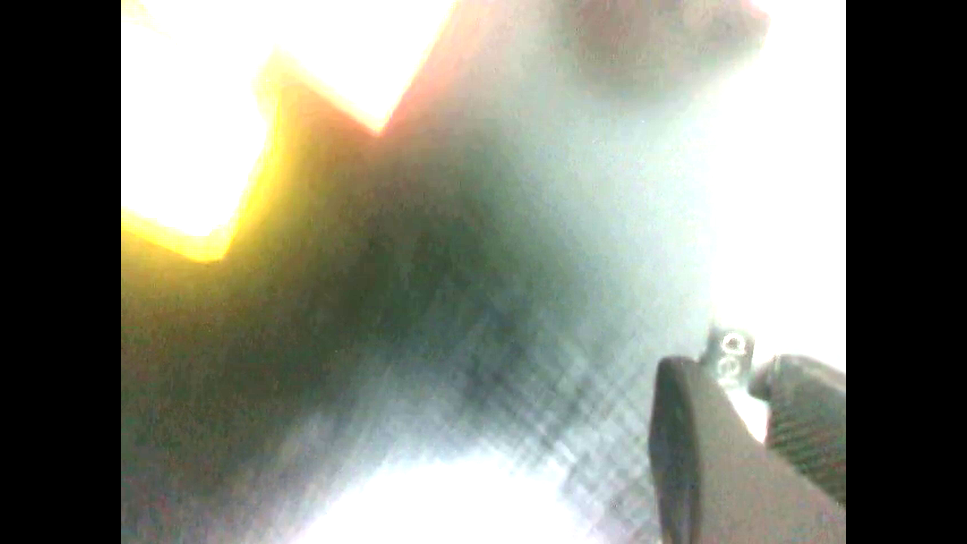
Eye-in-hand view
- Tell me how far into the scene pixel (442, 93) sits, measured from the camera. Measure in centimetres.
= 19.8
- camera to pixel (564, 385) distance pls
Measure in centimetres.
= 21.9
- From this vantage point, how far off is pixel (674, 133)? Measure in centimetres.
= 22.5
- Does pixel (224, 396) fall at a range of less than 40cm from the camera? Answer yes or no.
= Yes.
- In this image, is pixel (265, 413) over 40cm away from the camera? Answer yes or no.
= No.
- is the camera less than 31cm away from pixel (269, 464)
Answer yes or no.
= Yes.
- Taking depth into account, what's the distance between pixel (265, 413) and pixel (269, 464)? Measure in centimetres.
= 1.5
